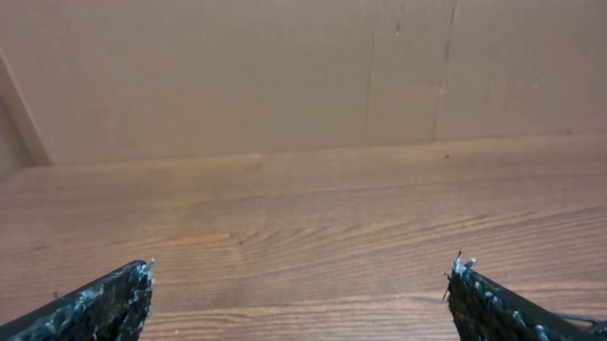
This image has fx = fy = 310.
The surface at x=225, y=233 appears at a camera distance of 438 mm.
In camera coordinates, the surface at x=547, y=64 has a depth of 601 mm.
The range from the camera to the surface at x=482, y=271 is 356 mm.
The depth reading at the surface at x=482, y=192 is 492 mm.
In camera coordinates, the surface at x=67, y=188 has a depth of 566 mm.
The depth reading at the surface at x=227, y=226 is 450 mm.
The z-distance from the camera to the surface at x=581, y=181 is 505 mm.
